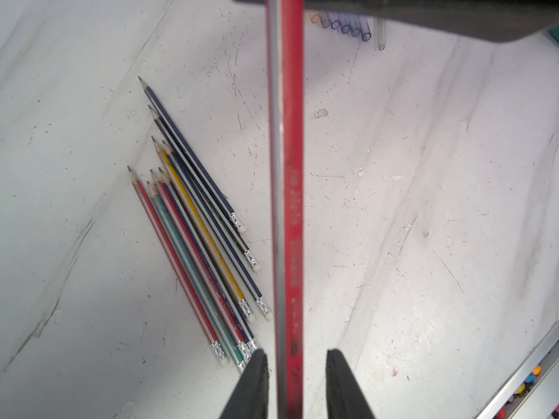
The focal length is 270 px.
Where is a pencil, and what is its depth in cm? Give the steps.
Pixel: (208, 331)
Edges: (127, 167), (223, 360)
Apparent size = sqrt((223 - 127)**2 + (360 - 167)**2) = 216 px
True size ~ 18.4 cm
Distance from the camera = focal length * true size / apparent size = 270 * 18.4 / 216 = 23.0 cm
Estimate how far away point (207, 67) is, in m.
0.289
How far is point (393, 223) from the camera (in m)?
0.260
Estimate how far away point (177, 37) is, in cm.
29.6
